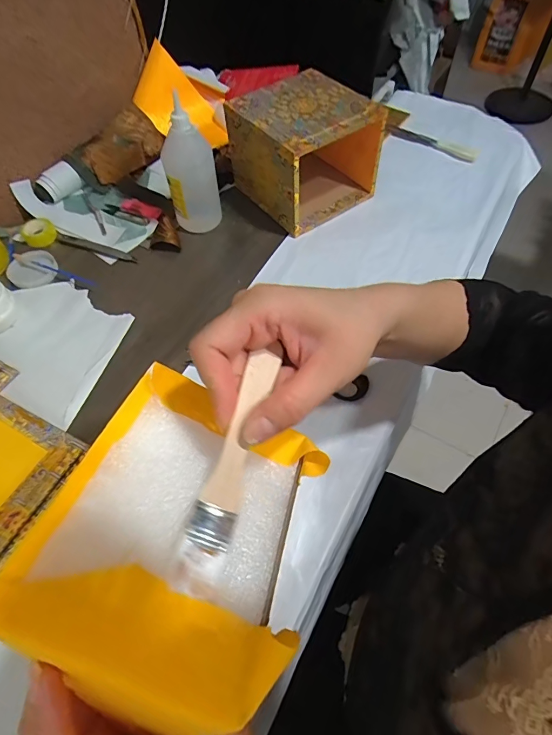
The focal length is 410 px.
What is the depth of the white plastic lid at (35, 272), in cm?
64.7
